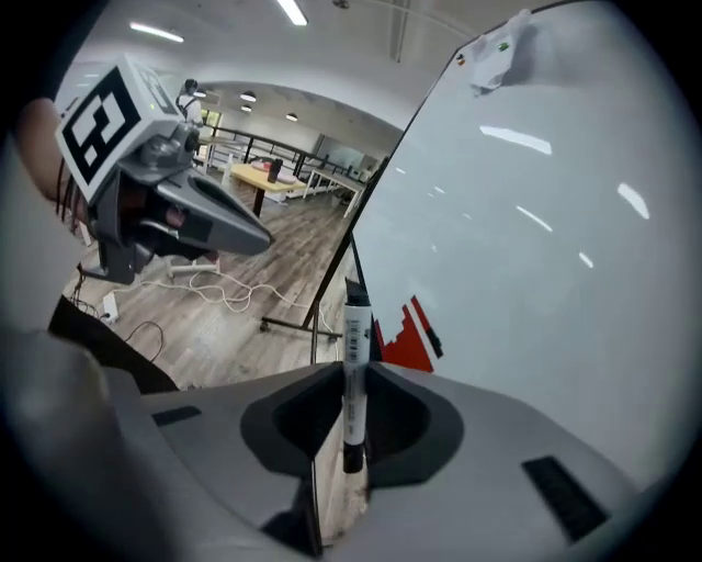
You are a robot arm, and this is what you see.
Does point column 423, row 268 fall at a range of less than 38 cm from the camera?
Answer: Yes
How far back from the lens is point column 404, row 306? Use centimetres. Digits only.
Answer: 24.7
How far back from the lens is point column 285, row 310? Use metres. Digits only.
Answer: 1.200
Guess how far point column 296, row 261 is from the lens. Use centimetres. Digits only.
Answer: 166.5
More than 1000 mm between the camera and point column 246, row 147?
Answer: Yes
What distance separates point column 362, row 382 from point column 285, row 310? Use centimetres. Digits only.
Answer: 123.3
